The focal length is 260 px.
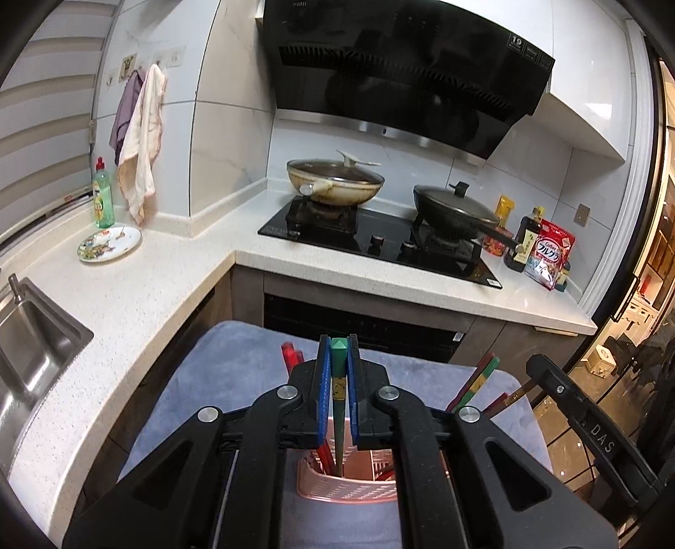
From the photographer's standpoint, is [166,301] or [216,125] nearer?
[166,301]

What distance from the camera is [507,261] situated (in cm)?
89.0

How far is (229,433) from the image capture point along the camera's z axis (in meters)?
0.06

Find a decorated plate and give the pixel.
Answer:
(110, 244)

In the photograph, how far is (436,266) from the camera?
71.9cm

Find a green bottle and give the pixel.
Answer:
[102, 197]

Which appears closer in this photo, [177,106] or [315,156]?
[177,106]

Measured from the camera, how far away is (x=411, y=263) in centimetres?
70.6

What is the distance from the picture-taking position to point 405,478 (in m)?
0.05

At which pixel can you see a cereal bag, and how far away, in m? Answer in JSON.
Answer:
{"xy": [551, 254], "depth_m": 0.780}

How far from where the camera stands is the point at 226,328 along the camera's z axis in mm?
451

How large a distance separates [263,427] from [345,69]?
3.153 feet

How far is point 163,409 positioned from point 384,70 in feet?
3.33

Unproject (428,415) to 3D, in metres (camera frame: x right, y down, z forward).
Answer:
(0.027, 0.043, 0.067)

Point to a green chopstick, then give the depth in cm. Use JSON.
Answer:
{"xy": [338, 380], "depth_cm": 11.5}

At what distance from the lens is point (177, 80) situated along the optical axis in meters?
0.40

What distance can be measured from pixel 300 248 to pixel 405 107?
0.64 m

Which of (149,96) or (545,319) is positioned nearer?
(149,96)

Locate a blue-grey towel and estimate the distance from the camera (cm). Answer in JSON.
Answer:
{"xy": [236, 368], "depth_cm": 38.4}

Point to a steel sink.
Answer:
(30,351)

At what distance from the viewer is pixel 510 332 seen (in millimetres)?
661

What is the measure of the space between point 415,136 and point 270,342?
88.2 cm

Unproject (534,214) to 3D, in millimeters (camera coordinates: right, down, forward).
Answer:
(755, -230, 771)
